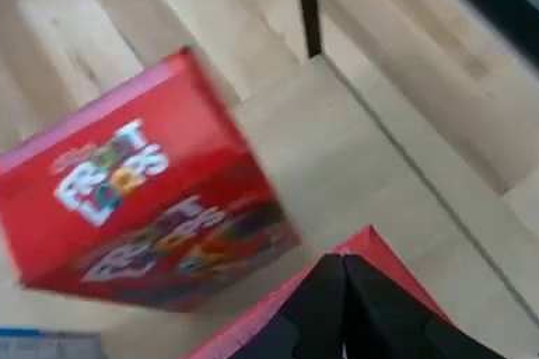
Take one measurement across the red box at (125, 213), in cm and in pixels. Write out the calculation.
True size ≈ 6.7 cm
Endpoints: (19, 276), (245, 144)
Size in pixels = √((245 − 19)² + (276 − 144)²) = 262 px
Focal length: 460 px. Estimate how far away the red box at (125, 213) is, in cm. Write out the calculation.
Distance = focal length × true size / size in pixels = 460 × 6.7 / 262 = 11.8 cm
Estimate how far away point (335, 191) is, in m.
0.243
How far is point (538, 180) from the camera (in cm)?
28.0
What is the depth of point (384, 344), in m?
0.070
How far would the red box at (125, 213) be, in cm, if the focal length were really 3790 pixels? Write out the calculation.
Distance = focal length × true size / size in pixels = 3790 × 6.7 / 262 = 96.9 cm
